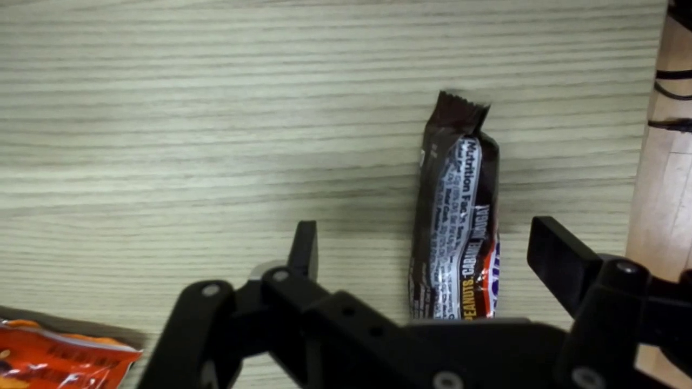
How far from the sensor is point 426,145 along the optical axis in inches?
6.52

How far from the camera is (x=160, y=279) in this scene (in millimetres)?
192

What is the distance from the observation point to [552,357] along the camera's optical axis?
3.38 inches

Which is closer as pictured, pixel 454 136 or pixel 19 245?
pixel 454 136

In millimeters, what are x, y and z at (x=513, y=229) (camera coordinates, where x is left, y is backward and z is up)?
(-76, -183, -16)

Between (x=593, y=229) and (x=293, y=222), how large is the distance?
0.453ft

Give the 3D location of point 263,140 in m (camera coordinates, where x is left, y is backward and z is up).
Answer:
(0.037, -0.173, 0.024)

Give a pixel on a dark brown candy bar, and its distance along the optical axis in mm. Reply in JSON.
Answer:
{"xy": [459, 205], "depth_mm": 154}

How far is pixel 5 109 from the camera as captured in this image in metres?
0.17

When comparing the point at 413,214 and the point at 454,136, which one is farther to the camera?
the point at 413,214

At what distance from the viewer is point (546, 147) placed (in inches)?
6.79

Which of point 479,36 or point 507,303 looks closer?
point 479,36

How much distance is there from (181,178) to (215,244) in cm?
3.4

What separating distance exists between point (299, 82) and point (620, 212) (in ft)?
0.51

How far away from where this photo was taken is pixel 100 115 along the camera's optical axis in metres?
0.17

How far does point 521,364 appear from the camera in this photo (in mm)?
85

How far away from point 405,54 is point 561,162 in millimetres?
83

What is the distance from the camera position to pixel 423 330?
0.10 meters
